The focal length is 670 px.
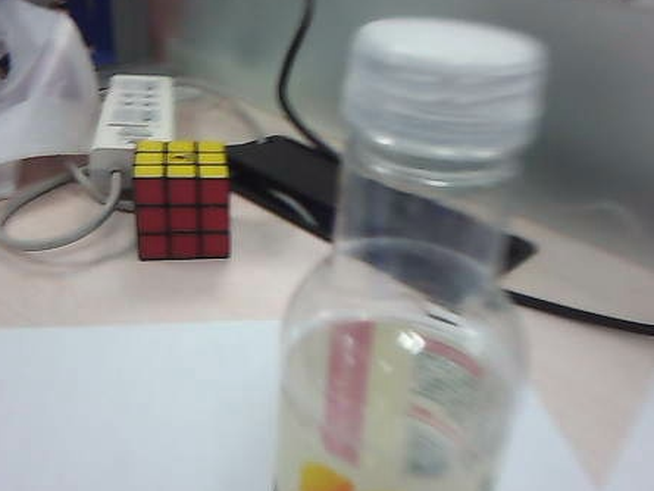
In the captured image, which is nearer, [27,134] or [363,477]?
[363,477]

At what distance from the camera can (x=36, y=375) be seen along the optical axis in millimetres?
324

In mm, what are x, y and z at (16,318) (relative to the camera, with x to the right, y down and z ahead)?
(-167, 39, 360)

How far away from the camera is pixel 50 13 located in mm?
570

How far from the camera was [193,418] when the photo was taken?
0.31 meters

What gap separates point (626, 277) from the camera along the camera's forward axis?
1.482 ft

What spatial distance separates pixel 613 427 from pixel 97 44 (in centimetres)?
66.3

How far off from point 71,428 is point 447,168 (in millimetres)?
233

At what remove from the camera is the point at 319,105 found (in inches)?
24.88

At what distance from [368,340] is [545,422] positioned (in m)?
0.21

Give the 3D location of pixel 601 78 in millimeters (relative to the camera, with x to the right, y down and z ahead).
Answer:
(183, -111, 451)

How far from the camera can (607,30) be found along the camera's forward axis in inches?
17.24

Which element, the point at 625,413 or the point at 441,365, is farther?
the point at 625,413

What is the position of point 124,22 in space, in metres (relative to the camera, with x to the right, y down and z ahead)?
(-0.220, -0.241, 0.730)

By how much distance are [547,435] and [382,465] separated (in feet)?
0.63

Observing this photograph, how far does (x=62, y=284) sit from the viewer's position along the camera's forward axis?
15.36 inches

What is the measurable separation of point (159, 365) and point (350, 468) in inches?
7.91

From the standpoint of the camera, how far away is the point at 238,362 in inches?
13.53

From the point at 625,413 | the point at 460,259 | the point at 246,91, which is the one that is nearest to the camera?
the point at 460,259

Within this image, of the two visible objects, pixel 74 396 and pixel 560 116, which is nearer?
pixel 74 396

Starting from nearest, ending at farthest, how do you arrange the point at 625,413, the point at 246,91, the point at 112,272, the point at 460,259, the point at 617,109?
the point at 460,259, the point at 625,413, the point at 112,272, the point at 617,109, the point at 246,91

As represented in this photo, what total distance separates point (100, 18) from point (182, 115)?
0.19 metres

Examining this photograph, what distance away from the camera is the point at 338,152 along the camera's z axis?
23.70 inches
